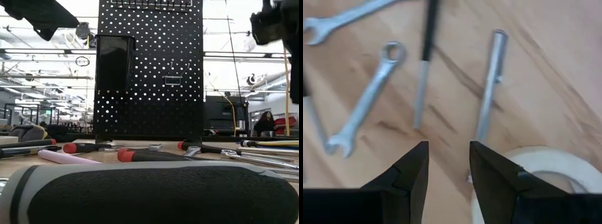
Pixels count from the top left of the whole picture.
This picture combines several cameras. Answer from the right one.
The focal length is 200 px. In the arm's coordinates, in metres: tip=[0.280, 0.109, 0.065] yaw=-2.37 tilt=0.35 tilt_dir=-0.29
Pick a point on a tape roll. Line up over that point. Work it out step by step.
Tape roll: at (553, 171)
Where the gripper would land: (456, 129)
Offset right in the picture ≈ 0.078 m
Offset up in the picture ≈ -0.030 m
Picture right, in the arm's axes = (cos(yaw), sin(yaw)) = (cos(-2.37), sin(-2.37)) = (-0.717, -0.697)
Picture up, in the arm's axes = (-sin(yaw), cos(yaw)) = (0.697, -0.717)
Move = offset right × picture right + offset up × picture up = 0.078 × (-0.717, -0.697) + (-0.030) × (0.697, -0.717) = (-0.077, -0.033) m
New position = tip + move = (0.280, 0.109) + (-0.077, -0.033) = (0.203, 0.076) m
Length of the move = √((-0.077)² + (-0.033)²) = 0.084 m
Lined up to begin with (within 0.02 m)? 0.084 ≥ 0.02, so no
